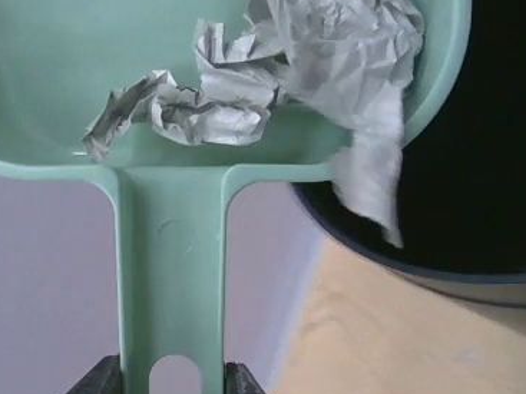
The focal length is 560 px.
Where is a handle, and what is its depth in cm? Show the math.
Location: (171, 209)
Edge pixels: (121, 338), (222, 338)
Size in pixels = 222 - 121 = 101 px
Real size: about 2.5 cm
Distance from the camera = focal length * real size / size in pixels = 560 * 2.5 / 101 = 13.9 cm
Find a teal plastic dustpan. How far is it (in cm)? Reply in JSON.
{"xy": [15, 27], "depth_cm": 15.4}
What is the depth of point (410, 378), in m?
0.444
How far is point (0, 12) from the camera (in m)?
0.153
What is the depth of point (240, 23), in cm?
14.9
